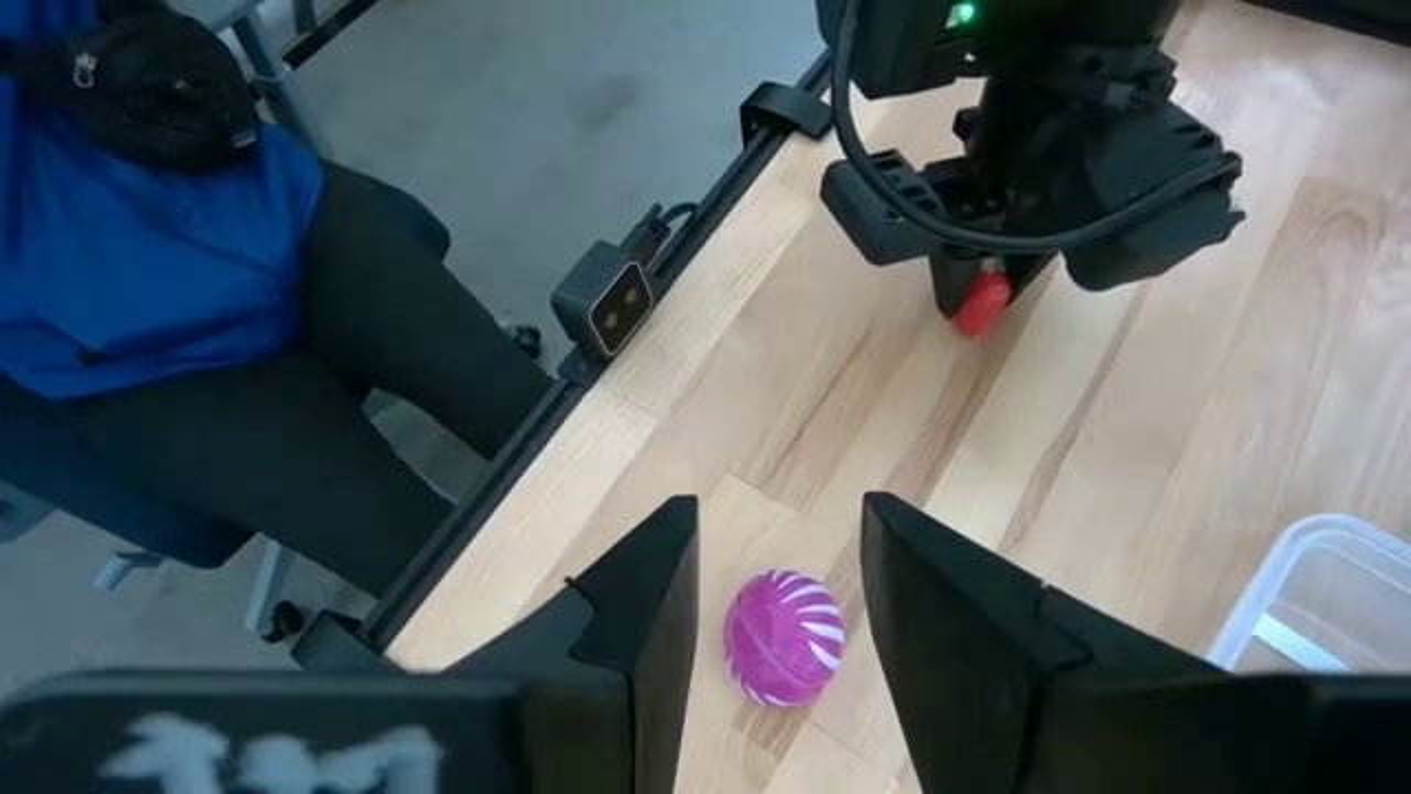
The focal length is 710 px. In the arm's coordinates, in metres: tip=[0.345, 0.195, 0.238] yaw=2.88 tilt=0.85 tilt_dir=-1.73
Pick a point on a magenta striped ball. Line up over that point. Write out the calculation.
Magenta striped ball: pixel (785, 631)
Going straight down, the gripper lands at: (790, 677)
Offset right in the image ~ -0.001 m
Offset up in the image ~ 0.016 m
Image right, in the arm's axes = (cos(yaw), sin(yaw)) = (cos(2.88), sin(2.88)) = (-0.966, 0.259)
Image up, in the arm's axes = (-sin(yaw), cos(yaw)) = (-0.259, -0.966)
Move = offset right * image right + offset up * image up = -0.001 * (-0.966, 0.259) + 0.016 * (-0.259, -0.966) = (-0.003, -0.016) m
Goal = tip + move = (0.345, 0.195) + (-0.003, -0.016) = (0.342, 0.179) m
Length of the move = sqrt((-0.003)**2 + (-0.016)**2) = 0.016 m
Already lined up (within 0.02 m)? 0.016 < 0.02, so yes
